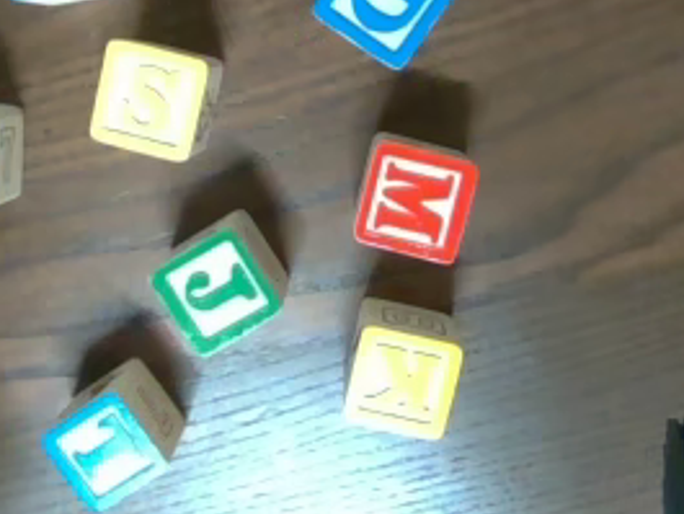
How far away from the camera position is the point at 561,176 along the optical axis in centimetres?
27.0

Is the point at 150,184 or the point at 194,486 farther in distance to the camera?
the point at 194,486

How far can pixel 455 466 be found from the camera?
292 mm

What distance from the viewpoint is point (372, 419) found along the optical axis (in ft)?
0.839

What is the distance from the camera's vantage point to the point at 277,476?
0.966 feet

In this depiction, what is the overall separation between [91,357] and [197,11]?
4.80 inches

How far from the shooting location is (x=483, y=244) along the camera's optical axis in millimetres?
275

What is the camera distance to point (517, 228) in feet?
0.897

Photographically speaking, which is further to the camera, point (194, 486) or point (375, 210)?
point (194, 486)

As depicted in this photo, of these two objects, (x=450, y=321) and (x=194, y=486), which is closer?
(x=450, y=321)

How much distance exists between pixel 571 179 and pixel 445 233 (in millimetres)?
54

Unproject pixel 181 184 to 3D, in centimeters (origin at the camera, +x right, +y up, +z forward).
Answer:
(-5.3, 2.4, 27.1)

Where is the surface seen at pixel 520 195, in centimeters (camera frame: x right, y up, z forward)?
(5.6, 2.0, 27.1)

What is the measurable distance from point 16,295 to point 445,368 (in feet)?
0.474

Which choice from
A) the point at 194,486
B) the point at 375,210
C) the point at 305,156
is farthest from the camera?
the point at 194,486

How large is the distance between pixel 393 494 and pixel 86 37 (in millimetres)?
184

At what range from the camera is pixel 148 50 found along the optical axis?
232 mm

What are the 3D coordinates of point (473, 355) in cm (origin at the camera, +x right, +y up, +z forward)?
(4.3, -3.2, 28.3)

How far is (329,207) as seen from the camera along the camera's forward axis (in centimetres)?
27.3

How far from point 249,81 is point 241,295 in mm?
69

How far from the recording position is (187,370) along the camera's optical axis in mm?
286

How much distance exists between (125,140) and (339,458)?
0.428 ft

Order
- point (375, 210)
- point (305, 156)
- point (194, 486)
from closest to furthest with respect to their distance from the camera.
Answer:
point (375, 210) < point (305, 156) < point (194, 486)
